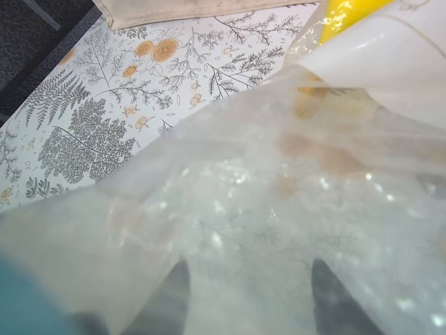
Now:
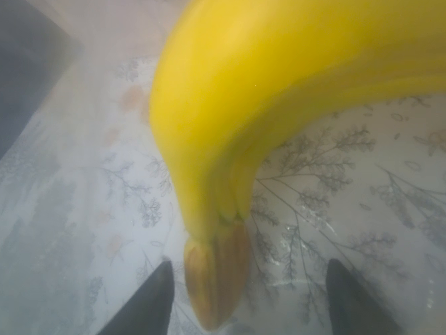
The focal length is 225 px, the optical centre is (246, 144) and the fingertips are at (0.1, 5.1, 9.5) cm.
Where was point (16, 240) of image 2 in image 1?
[58, 138]
